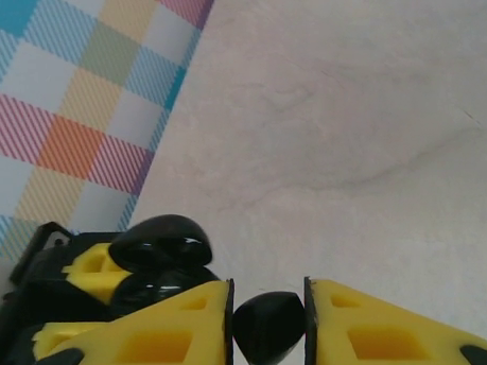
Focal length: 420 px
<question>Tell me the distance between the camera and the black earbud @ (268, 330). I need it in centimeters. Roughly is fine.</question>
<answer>About 9 cm.</answer>
